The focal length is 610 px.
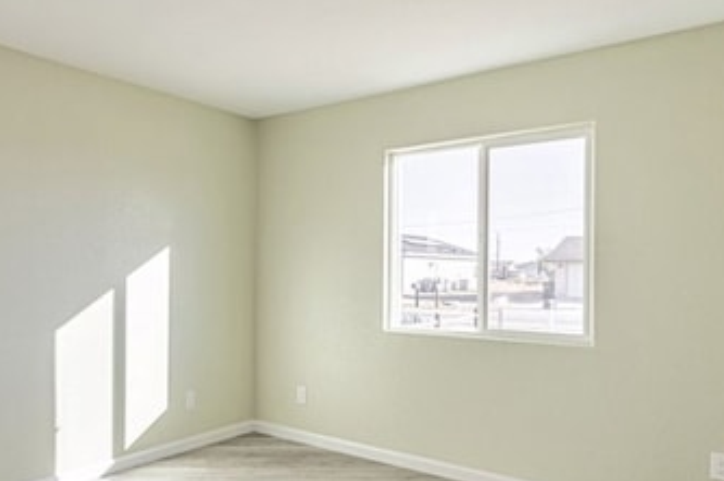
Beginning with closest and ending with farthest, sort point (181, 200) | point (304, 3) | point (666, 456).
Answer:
1. point (304, 3)
2. point (666, 456)
3. point (181, 200)

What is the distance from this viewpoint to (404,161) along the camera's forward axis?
4413mm

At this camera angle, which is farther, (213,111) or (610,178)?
(213,111)

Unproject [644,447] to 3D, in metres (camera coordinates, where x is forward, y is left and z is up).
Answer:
(3.47, -1.41, -1.08)

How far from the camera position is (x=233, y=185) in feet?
15.4

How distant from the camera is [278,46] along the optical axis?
10.9 feet

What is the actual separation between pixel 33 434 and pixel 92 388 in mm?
461

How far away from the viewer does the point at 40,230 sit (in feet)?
10.5

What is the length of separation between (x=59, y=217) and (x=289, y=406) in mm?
2315

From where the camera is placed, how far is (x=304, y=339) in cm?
464

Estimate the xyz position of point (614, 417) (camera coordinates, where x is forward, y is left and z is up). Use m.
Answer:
(3.55, -1.29, -0.95)

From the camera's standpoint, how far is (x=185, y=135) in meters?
4.26

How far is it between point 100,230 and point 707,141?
328 cm

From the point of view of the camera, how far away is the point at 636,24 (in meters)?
3.35

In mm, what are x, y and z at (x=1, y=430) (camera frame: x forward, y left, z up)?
(2946, 1955, -1031)

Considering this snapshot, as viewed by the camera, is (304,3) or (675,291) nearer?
(304,3)

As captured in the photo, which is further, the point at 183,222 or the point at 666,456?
the point at 183,222

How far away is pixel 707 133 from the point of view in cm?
340

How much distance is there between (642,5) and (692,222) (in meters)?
1.08

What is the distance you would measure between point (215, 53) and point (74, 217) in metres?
1.28

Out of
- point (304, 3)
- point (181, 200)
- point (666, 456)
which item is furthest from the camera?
point (181, 200)

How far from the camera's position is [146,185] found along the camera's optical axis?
3937 millimetres

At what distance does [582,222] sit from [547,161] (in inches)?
16.1
